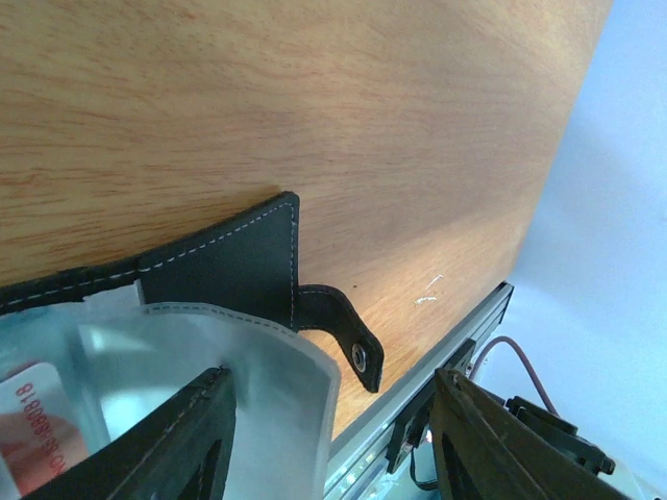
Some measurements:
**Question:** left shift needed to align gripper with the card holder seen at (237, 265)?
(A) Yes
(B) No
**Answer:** (A) Yes

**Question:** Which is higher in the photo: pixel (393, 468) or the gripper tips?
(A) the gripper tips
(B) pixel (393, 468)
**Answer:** (A) the gripper tips

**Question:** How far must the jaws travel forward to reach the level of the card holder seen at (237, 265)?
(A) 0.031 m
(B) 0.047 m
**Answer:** (A) 0.031 m

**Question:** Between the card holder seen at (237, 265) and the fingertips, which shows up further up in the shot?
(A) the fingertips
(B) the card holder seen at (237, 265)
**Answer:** (B) the card holder seen at (237, 265)

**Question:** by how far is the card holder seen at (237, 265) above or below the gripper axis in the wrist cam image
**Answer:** Up by 0.017 m.

